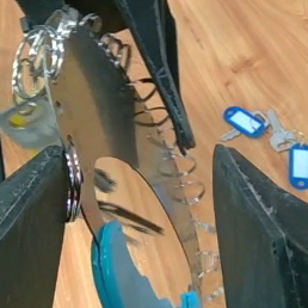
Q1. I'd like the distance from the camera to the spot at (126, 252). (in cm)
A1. Around 16.0 centimeters.

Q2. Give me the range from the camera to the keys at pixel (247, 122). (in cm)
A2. 52.3 centimeters from the camera.

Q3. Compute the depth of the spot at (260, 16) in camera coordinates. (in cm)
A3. Roughly 60.9 centimeters.

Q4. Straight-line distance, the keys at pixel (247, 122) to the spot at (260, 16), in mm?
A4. That's roughly 163 millimeters.

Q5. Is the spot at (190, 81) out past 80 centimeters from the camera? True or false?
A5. False

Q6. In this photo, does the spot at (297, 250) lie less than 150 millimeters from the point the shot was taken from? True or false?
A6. True

